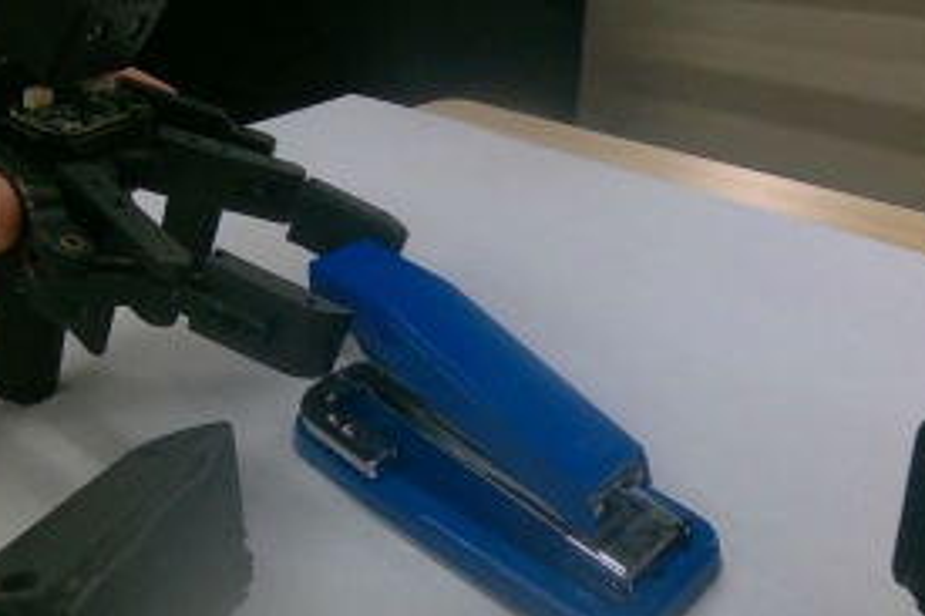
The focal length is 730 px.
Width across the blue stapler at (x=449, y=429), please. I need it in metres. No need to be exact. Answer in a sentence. To grasp the blue stapler at (x=449, y=429), the gripper must open about 0.06 metres.
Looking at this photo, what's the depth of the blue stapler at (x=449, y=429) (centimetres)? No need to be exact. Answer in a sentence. From the viewpoint of this photo, the blue stapler at (x=449, y=429) is 20 centimetres away.
